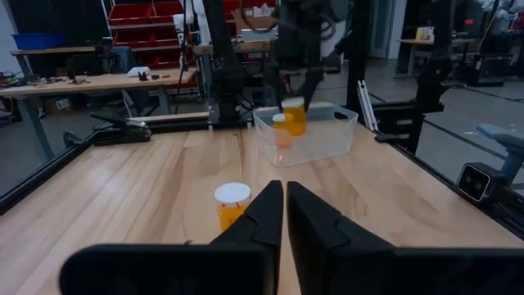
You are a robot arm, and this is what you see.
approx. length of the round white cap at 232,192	4.2 centimeters
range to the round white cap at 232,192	31.9 centimeters
